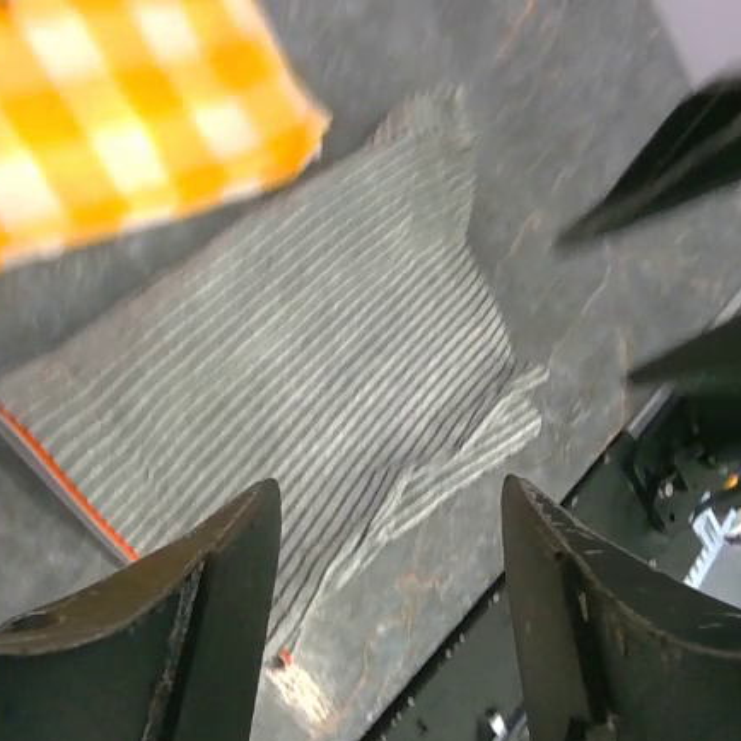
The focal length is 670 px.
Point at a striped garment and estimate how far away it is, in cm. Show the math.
Position in the image: (325, 354)
Edges: (215, 242), (406, 528)
Apparent span = sqrt((406 - 215)^2 + (528 - 242)^2) = 344 px
True span: about 17.0 cm
Distance = focal length * true span / apparent span = 670 * 17.0 / 344 = 33.1 cm
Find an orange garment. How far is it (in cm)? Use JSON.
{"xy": [17, 128], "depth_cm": 26.5}
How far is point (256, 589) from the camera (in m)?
0.125
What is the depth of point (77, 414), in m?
0.260
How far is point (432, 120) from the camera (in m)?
0.408
